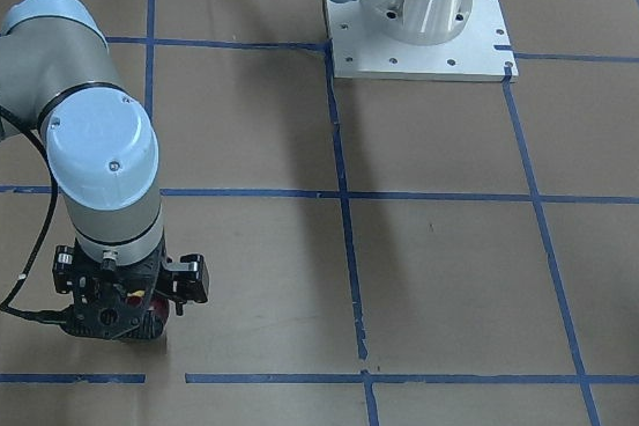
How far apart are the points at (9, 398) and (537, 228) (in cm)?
64.7
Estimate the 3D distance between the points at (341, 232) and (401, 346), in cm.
15.5
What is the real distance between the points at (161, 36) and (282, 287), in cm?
41.2
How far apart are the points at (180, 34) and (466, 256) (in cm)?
48.2
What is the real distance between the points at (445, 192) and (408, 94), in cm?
16.1
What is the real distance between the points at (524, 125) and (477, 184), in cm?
12.1
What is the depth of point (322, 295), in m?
0.91
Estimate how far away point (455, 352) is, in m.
0.89
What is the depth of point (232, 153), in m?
1.00
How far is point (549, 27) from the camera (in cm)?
114.8
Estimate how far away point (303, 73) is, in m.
1.08
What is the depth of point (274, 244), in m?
0.94
